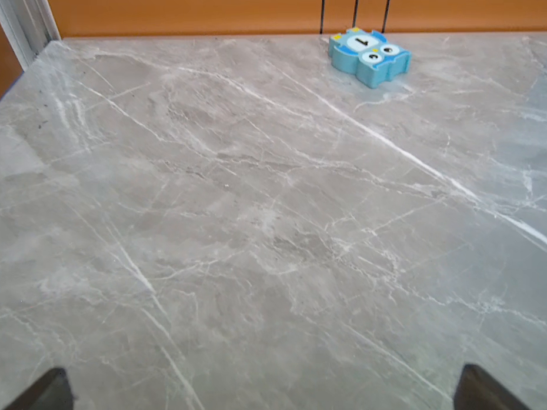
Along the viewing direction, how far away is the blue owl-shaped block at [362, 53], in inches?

14.6

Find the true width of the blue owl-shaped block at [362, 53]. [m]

0.075

